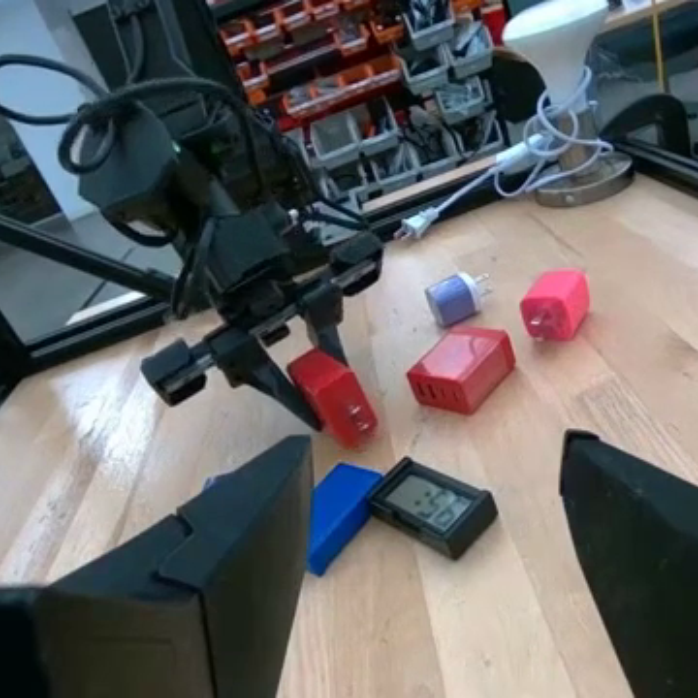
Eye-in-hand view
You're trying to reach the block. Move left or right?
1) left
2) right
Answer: 1)
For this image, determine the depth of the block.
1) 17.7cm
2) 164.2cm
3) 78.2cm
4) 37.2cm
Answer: 4)
